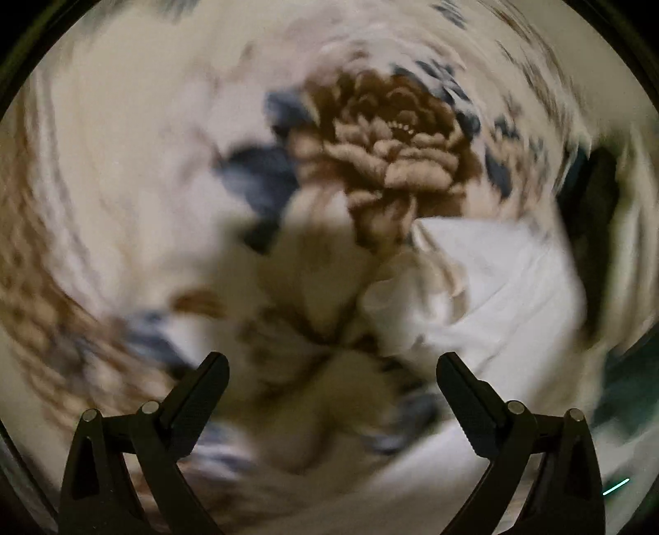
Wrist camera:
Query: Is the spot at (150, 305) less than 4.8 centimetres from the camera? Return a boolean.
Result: false
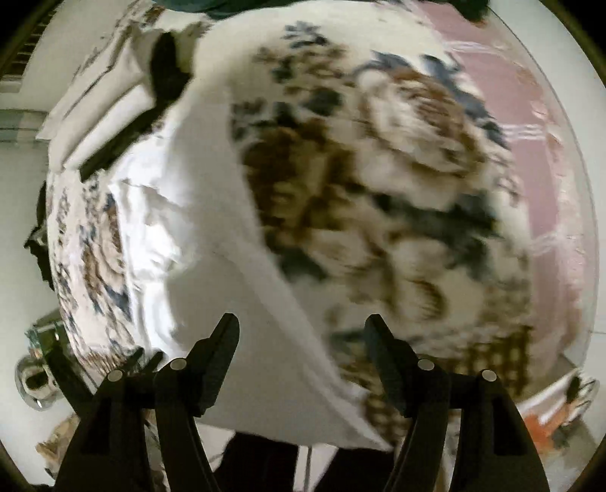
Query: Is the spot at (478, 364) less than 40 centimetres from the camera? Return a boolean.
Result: true
